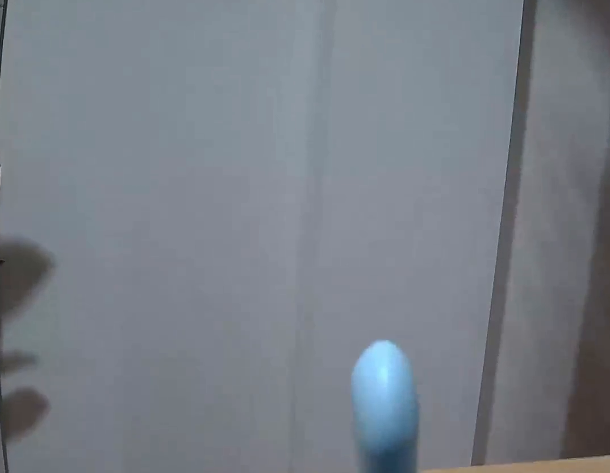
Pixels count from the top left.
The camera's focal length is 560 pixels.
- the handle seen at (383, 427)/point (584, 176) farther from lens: point (584, 176)
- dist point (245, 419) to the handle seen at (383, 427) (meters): 1.5
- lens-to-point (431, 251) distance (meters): 1.4
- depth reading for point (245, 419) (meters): 1.5
